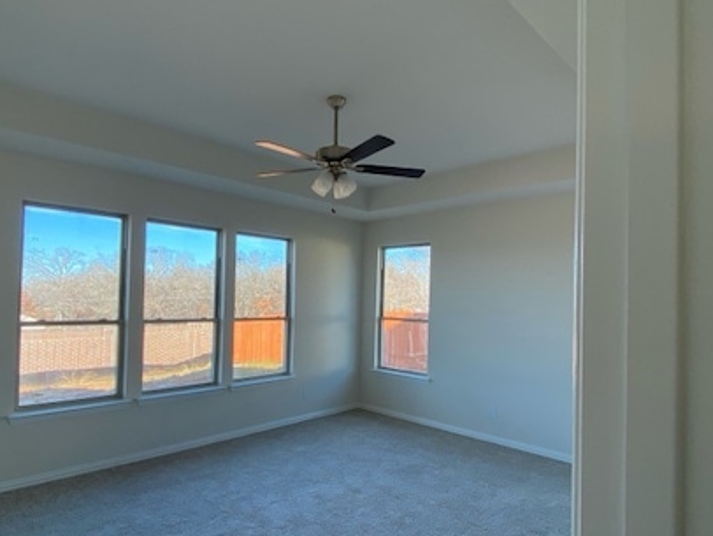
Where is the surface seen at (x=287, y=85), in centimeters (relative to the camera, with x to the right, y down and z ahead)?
(-46, -118, 311)

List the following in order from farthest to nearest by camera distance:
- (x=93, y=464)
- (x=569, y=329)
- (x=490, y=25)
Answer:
(x=569, y=329)
(x=93, y=464)
(x=490, y=25)

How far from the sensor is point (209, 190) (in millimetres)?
4867

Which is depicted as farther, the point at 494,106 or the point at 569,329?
the point at 569,329

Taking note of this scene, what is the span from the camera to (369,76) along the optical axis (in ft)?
9.83

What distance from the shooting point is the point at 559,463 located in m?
4.58

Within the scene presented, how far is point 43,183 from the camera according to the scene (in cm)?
376

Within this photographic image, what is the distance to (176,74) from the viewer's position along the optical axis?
299 cm

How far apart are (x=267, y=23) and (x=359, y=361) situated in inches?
191

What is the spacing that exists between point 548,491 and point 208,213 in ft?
13.3

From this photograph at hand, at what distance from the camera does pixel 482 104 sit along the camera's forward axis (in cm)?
346

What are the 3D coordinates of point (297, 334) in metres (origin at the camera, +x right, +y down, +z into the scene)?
(-0.74, 0.83, 5.76)

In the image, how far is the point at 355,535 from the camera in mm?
3022

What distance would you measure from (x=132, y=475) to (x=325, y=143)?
10.9 ft

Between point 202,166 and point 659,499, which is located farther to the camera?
point 202,166

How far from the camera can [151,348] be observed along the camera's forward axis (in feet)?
14.6

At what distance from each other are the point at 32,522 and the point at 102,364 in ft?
4.67

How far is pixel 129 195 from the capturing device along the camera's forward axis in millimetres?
4266

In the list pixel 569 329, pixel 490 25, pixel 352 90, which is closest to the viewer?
pixel 490 25

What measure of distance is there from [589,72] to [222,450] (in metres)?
4.81

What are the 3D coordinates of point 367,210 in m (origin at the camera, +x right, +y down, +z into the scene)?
(0.12, -0.70, 5.86)

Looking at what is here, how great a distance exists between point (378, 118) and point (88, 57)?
196 cm

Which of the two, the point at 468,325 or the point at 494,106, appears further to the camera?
the point at 468,325
